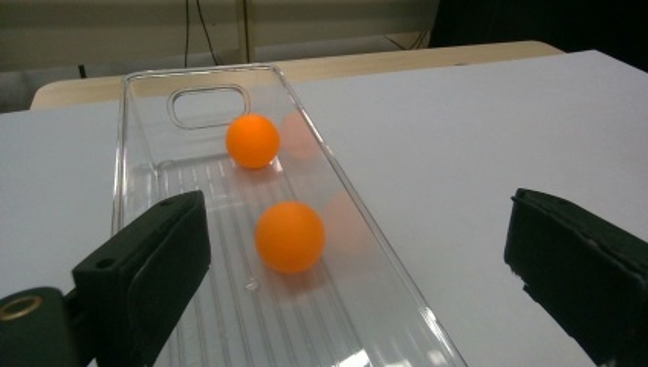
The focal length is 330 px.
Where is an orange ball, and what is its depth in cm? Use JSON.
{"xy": [252, 135], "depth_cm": 23.9}
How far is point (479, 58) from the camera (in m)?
0.532
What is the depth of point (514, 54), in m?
0.564
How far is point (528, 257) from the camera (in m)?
0.078
